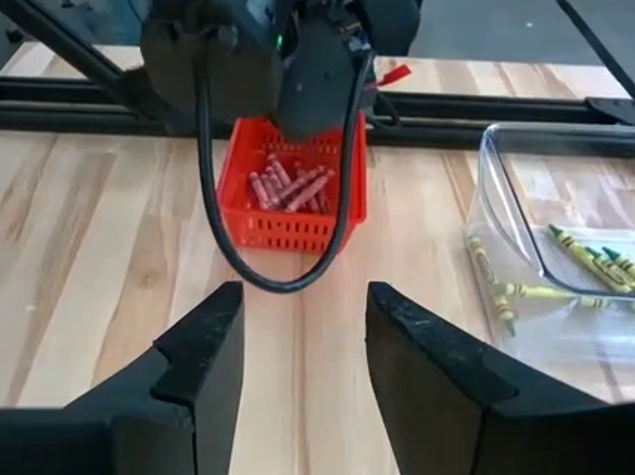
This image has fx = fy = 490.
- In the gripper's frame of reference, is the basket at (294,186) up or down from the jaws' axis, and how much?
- down 6.1 centimetres
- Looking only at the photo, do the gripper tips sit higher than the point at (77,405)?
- yes
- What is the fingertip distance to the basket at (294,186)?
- 32.6 centimetres
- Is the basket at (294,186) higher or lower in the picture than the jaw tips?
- higher
